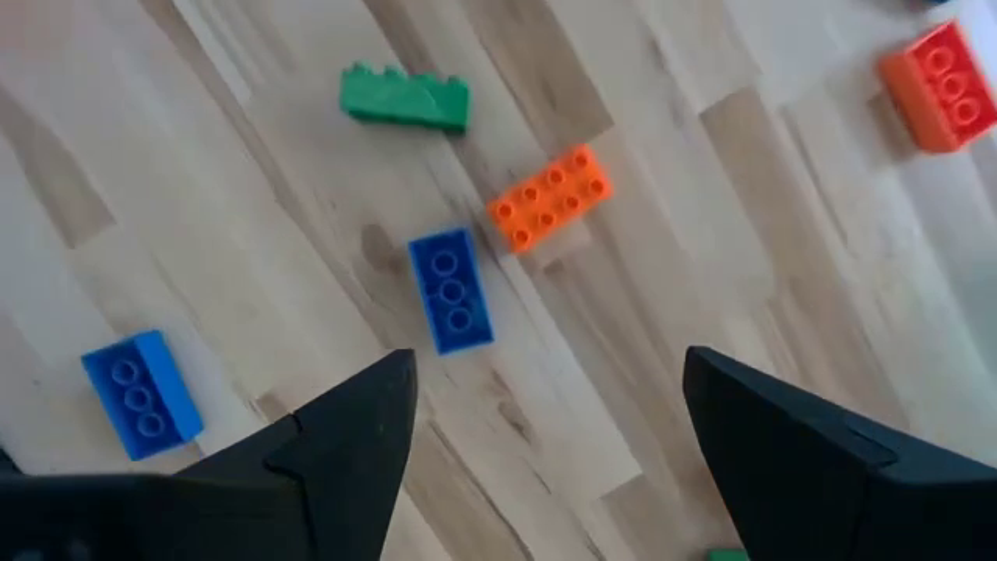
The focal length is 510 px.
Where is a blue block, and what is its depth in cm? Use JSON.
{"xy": [136, 381], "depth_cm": 27.0}
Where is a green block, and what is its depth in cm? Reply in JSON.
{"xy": [396, 98], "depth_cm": 25.9}
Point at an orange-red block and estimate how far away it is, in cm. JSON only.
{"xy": [569, 187], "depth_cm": 27.6}
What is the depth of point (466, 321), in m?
0.280
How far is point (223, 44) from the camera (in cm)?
27.4
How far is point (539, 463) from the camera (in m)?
0.314
